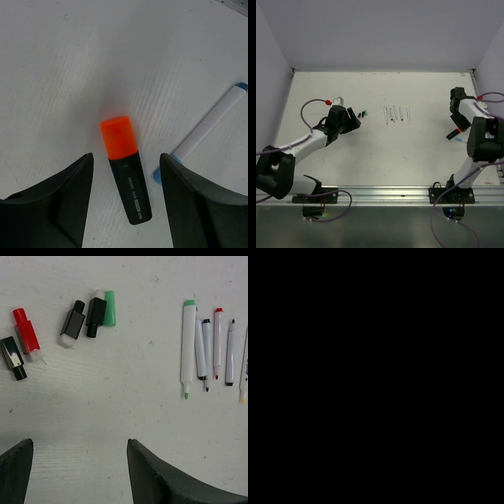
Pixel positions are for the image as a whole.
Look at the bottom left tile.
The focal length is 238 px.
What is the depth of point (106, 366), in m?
0.23
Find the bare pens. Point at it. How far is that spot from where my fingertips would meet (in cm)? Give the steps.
Where the fingertips would meet: pixel (83, 443), depth ~ 14.8 cm
Bare pens: pixel (218, 347), depth ~ 29.8 cm
Forward = object depth - fingertip depth = 29.8 - 14.8 = 15.0 cm
Right of the fingertips ~ 16.3 cm
Down from the fingertips ~ -9.6 cm
Distance = sqrt(forward**2 + right**2 + down**2) = sqrt(15.0**2 + 16.3**2 + (-9.6)**2) = 24.1 cm
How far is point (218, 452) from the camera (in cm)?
32.4
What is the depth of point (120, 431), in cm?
24.5
